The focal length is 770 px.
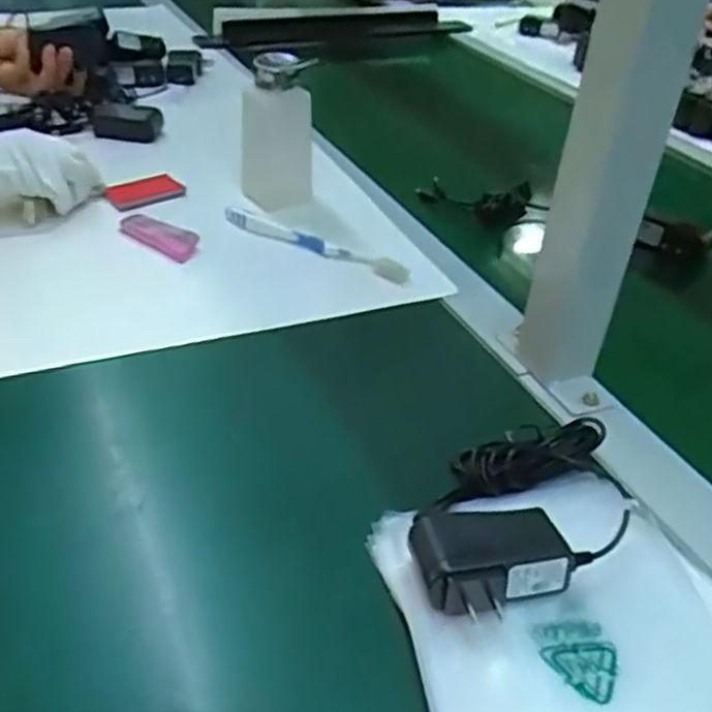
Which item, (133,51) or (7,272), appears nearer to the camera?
(7,272)

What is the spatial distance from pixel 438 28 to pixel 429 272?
0.905m

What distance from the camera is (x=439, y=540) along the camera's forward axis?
38.1 centimetres

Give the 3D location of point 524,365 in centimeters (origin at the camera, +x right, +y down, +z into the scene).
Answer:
(12.3, 0.7, 56.5)

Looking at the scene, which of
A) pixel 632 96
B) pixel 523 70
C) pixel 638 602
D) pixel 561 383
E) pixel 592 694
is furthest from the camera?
pixel 523 70

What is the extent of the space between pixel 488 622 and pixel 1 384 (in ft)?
1.131

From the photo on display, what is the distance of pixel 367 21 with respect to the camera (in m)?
1.300

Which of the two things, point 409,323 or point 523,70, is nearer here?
point 409,323

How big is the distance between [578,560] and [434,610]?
78mm

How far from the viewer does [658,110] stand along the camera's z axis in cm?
43.9

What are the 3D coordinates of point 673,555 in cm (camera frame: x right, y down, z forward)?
(16.3, 10.3, 40.3)

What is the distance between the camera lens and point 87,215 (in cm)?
67.2

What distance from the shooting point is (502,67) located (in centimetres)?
142.1

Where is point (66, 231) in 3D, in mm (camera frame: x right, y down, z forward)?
(-251, -108, 660)

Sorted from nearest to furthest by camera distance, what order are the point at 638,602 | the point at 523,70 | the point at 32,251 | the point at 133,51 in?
the point at 638,602 → the point at 32,251 → the point at 133,51 → the point at 523,70

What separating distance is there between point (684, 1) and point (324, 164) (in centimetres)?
43.0

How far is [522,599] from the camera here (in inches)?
14.92

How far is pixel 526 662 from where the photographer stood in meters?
0.352

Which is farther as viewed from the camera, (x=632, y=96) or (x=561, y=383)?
(x=561, y=383)

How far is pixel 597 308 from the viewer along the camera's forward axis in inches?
20.73

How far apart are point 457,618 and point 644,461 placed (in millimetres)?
195

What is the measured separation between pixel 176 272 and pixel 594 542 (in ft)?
1.578

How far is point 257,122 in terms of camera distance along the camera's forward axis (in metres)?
0.714
